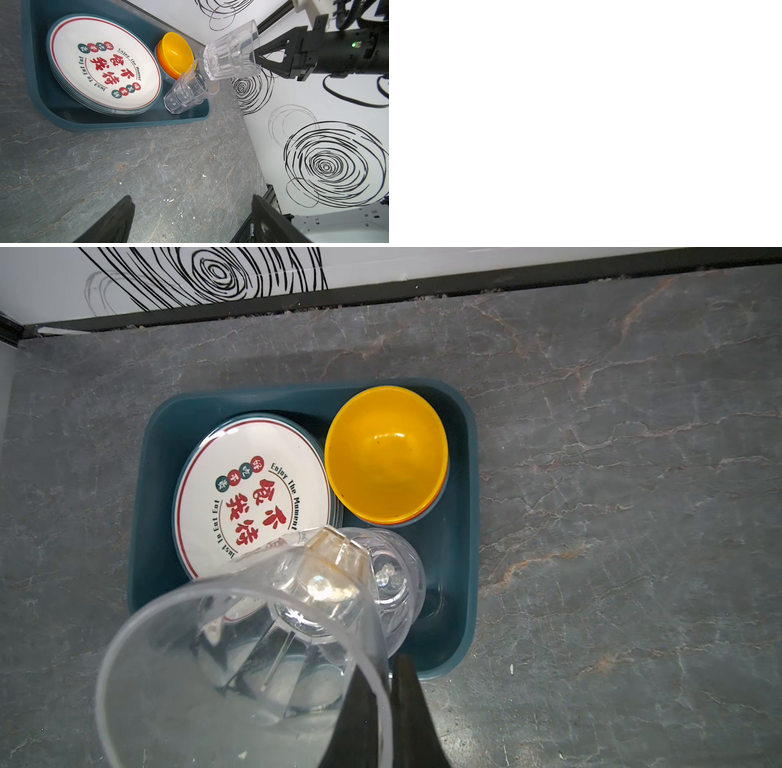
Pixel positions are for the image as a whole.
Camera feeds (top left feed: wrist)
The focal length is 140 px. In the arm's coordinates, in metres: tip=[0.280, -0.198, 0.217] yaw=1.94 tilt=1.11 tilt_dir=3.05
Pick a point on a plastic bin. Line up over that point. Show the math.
Plastic bin: at (53, 118)
Spot straight below the gripper: (108, 200)
Error right in the image: about -0.100 m
Error up in the image: about 0.084 m
Image right, in the arm's axes = (cos(yaw), sin(yaw)) = (cos(1.94), sin(1.94)) = (-0.361, 0.933)
Image up, in the arm's axes = (-sin(yaw), cos(yaw)) = (-0.933, -0.361)
Move = error right * image right + error up * image up = -0.100 * (-0.361, 0.933) + 0.084 * (-0.933, -0.361) = (-0.042, -0.124) m
Target = tip + move = (0.280, -0.198) + (-0.042, -0.124) = (0.238, -0.322) m
Length of the move = sqrt((-0.042)^2 + (-0.124)^2) = 0.131 m
Lined up before moving (within 0.02 m)? 0.131 >= 0.02, so no
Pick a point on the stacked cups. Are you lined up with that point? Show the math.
Stacked cups: at (187, 92)
Spot straight below the gripper: (108, 200)
Error right in the image: about 0.092 m
Error up in the image: about 0.209 m
Image right, in the arm's axes = (cos(yaw), sin(yaw)) = (cos(1.94), sin(1.94)) = (-0.361, 0.933)
Image up, in the arm's axes = (-sin(yaw), cos(yaw)) = (-0.933, -0.361)
Move = error right * image right + error up * image up = 0.092 * (-0.361, 0.933) + 0.209 * (-0.933, -0.361) = (-0.228, 0.010) m
Target = tip + move = (0.280, -0.198) + (-0.228, 0.010) = (0.052, -0.188) m
Length of the move = sqrt((-0.228)^2 + 0.010^2) = 0.228 m
Lined up (within 0.02 m)? 0.228 >= 0.02, so no
